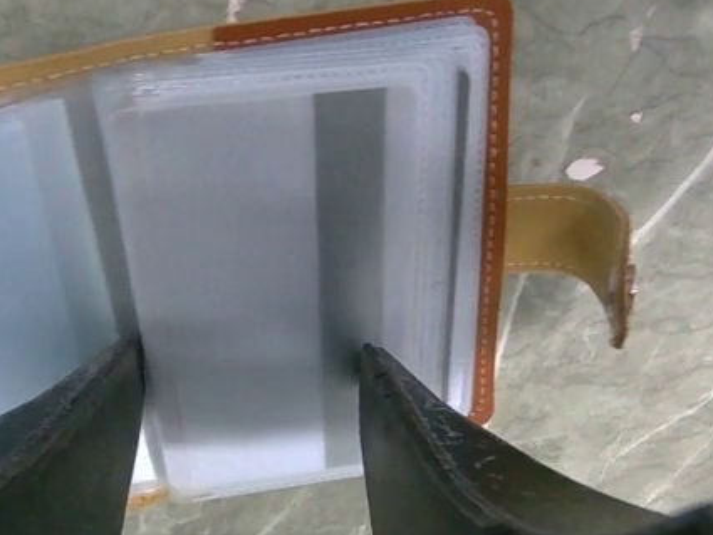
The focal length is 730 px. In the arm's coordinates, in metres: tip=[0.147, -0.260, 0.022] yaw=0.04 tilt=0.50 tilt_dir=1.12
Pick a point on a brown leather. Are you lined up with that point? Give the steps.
Brown leather: pixel (569, 225)
Going straight down, the gripper lands at: (248, 357)
Offset right in the image ≈ 0.070 m
Offset up in the image ≈ 0.023 m
Image right, in the arm's axes = (cos(yaw), sin(yaw)) = (cos(0.04), sin(0.04)) = (0.999, 0.040)
Image up, in the arm's axes = (-sin(yaw), cos(yaw)) = (-0.040, 0.999)
Move = offset right × image right + offset up × image up = 0.070 × (0.999, 0.040) + 0.023 × (-0.040, 0.999) = (0.069, 0.026) m
Target = tip + move = (0.147, -0.260) + (0.069, 0.026) = (0.216, -0.234) m
Distance to move = √(0.069² + 0.026²) = 0.074 m
Lined up (within 0.02 m)? 0.074 ≥ 0.02, so no
